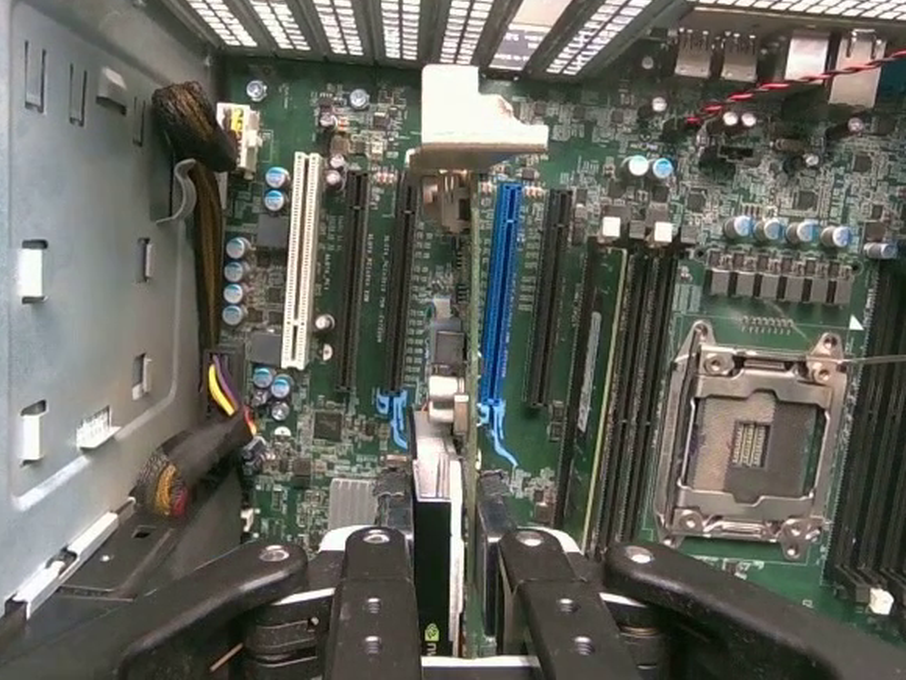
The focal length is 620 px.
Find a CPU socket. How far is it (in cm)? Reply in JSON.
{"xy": [752, 418], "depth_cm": 26.2}
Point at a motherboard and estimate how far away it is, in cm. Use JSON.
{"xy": [581, 288], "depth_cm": 25.8}
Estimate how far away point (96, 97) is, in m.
0.160
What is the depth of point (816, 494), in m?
0.266
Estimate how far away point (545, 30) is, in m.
0.195
